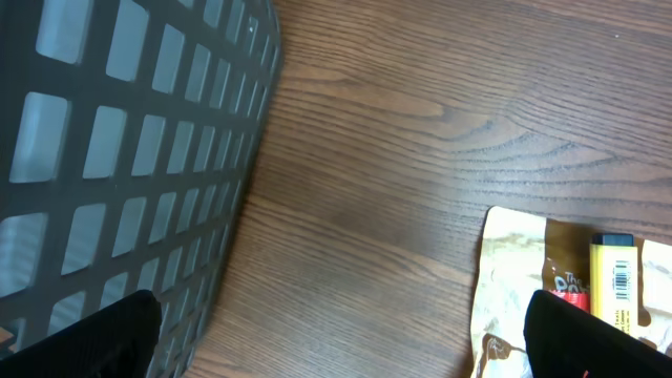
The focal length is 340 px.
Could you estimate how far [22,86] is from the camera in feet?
0.269

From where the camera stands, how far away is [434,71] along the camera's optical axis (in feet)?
0.900

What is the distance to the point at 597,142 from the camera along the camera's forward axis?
256 millimetres

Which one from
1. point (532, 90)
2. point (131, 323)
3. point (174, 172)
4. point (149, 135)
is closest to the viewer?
point (131, 323)

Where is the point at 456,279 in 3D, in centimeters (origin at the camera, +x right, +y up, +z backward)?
(9.8, -7.4, -28.1)

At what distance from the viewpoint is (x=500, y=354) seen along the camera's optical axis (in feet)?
0.866

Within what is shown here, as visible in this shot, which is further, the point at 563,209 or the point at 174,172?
the point at 563,209

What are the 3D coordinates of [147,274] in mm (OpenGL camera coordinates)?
(-94, -42, -167)

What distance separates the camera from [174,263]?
0.197 metres

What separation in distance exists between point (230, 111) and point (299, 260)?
0.149 m

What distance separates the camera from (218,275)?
30.4 centimetres

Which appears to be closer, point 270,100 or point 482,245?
point 482,245

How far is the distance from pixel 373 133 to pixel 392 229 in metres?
0.082

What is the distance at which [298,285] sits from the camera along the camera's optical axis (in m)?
0.306

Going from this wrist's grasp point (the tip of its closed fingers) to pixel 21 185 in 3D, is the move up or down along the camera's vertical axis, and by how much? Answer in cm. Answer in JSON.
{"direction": "up", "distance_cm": 3.5}

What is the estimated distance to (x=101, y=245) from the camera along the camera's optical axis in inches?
4.96

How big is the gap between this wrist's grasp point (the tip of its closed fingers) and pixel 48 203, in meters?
0.089

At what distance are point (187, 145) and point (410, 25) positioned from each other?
8.03 inches

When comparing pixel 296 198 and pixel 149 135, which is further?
pixel 296 198

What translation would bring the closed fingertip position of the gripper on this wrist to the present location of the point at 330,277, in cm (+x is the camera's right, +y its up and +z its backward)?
(-0.6, -4.3, -20.5)

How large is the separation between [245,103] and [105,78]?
0.129m

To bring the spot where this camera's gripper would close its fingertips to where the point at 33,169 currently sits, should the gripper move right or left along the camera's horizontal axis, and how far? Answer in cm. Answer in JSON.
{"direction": "left", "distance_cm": 8.1}

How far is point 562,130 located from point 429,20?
0.441 ft

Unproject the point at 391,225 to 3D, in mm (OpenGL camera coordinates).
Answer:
(45, -29, -288)

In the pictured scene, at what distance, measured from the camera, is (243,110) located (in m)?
0.234

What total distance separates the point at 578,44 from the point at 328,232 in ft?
0.801

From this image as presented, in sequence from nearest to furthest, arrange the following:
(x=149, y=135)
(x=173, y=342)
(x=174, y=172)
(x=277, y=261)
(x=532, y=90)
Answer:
1. (x=149, y=135)
2. (x=174, y=172)
3. (x=173, y=342)
4. (x=532, y=90)
5. (x=277, y=261)
